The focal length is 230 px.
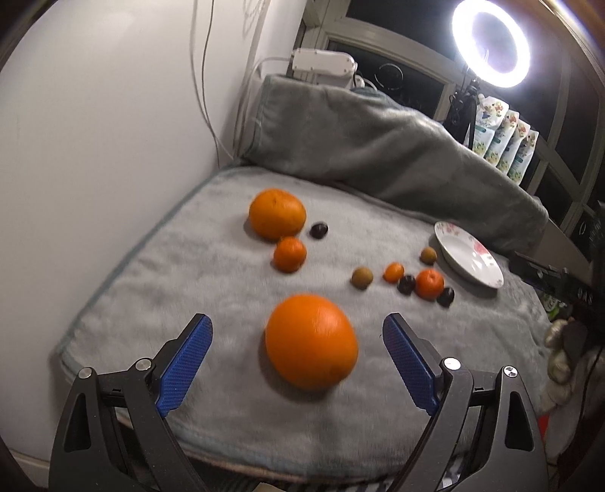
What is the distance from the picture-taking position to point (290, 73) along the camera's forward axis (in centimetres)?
39.0

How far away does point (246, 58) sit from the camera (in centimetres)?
32.3

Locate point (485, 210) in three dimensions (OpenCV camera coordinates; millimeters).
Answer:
(451, -99, 418)

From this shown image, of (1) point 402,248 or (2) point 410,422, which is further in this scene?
(1) point 402,248

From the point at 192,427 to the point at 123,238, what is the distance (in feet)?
0.675

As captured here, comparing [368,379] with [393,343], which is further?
[368,379]

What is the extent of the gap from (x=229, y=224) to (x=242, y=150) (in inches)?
7.86

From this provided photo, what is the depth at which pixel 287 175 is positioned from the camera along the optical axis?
0.455m

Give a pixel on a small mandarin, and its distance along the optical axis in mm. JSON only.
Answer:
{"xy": [289, 254], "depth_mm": 241}

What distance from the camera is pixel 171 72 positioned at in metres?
0.176

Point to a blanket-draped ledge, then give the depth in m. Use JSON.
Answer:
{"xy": [378, 140], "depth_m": 0.381}

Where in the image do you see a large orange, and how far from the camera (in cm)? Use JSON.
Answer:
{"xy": [311, 341], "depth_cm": 13.6}

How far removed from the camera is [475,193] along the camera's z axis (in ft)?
1.316

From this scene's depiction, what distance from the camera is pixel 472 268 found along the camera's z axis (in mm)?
355

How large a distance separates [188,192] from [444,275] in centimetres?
43.2

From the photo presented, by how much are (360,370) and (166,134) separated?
0.331 meters

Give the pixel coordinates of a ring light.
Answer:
[490, 42]

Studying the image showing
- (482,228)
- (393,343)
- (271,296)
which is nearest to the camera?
(393,343)

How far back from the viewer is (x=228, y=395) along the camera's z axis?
0.458 ft

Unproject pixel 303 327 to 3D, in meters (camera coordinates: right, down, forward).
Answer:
(0.003, 0.048, 0.143)

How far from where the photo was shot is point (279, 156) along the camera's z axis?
1.407 ft

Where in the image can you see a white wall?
[95, 133]
